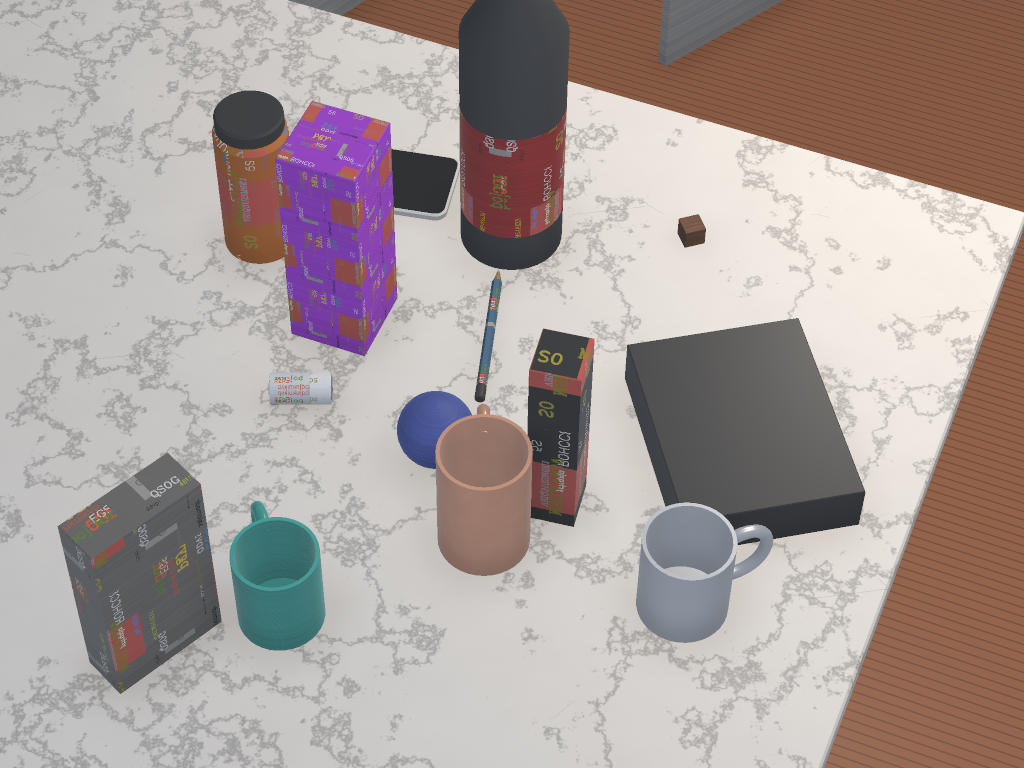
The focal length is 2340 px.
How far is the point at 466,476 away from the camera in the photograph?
1.816 metres

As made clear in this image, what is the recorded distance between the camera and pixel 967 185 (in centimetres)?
297.8

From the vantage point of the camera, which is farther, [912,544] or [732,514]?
[912,544]

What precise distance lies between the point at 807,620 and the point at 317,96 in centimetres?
69.7

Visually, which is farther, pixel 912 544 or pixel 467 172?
pixel 912 544

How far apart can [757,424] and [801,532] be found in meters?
0.092

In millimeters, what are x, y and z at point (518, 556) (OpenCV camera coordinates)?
(5, 133, 1805)

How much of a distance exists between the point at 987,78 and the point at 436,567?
1565 millimetres

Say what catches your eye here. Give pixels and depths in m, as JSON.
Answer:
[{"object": "mug", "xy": [691, 553], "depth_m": 1.792}, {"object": "pencil", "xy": [488, 338], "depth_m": 1.946}]

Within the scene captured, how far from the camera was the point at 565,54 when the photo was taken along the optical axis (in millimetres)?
1852

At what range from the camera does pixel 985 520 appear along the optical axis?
264.3cm

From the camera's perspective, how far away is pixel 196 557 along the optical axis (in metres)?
1.695

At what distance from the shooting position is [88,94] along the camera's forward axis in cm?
213.8

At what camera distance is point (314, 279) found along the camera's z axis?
1891 millimetres

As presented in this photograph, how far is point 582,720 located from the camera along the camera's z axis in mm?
1723

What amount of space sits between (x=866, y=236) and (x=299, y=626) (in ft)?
2.070

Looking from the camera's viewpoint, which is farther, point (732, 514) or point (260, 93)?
point (260, 93)

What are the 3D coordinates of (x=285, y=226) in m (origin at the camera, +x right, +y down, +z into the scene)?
(-0.179, -0.125, 1.854)
